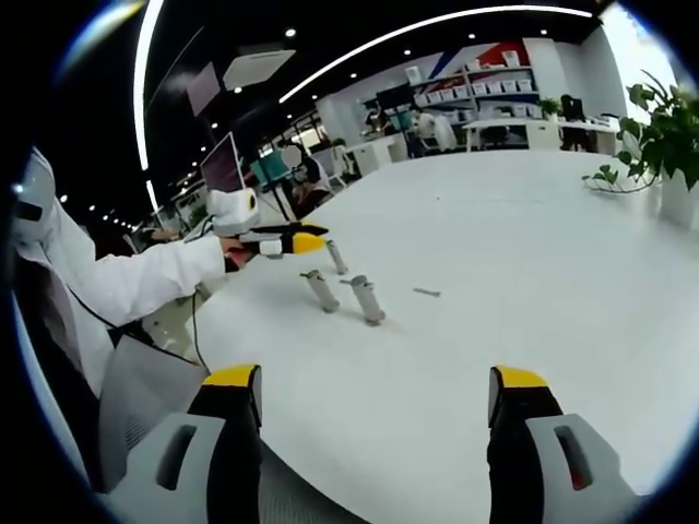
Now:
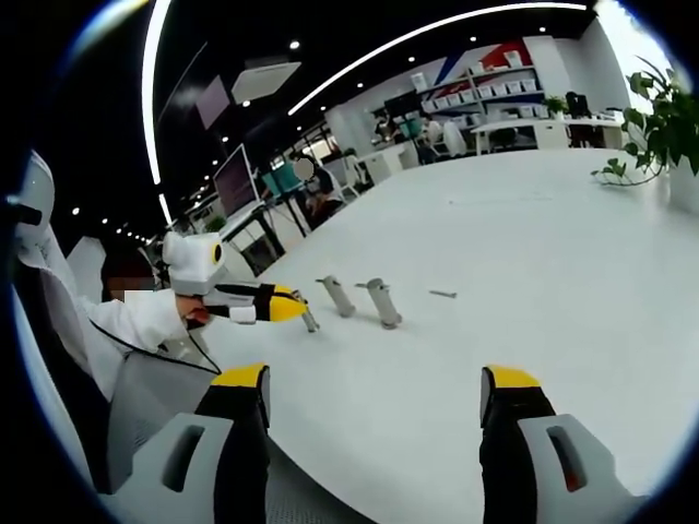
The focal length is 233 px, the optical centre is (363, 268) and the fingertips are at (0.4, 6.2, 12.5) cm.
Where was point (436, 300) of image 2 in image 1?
[420, 298]
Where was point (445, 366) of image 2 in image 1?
[428, 365]
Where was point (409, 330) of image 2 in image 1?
[392, 327]
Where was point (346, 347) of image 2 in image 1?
[330, 343]
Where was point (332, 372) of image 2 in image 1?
[316, 368]
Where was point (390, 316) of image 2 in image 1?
[374, 312]
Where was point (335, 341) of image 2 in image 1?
[319, 336]
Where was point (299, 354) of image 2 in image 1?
[283, 348]
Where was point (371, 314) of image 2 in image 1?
[355, 311]
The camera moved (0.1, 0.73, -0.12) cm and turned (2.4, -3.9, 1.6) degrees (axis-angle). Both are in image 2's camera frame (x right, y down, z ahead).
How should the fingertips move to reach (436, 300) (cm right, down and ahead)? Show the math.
Match in image 1: (420, 298)
Lens distortion: small
With the camera's turn undone = (420, 298) rotated by (-2.4, 3.9, -1.6) degrees = (439, 307)
Parallax in y = 307 - 300 = 7 px, too small to triangulate
Depth ≈ 28.5 cm
Right of the camera ≈ 9.2 cm
Down from the camera ≈ 4.1 cm
From the fingertips = (right, down, depth) - fingertips = (9.2, 4.1, 28.5) - (0.4, 6.2, 12.5) = (8.8, -2.1, 16.0) cm
Would the fingertips close on that exact spot? no
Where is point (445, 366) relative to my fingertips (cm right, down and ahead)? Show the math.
Match in image 1: (428, 365)
Lens distortion: too large to triangulate
Depth ≈ 20.2 cm
Right of the camera ≈ 7.8 cm
Down from the camera ≈ 9.5 cm
From the fingertips = (right, down, depth) - fingertips = (7.8, 9.5, 20.2) - (0.4, 6.2, 12.5) = (7.4, 3.3, 7.7) cm
Would the fingertips close on that exact spot? no
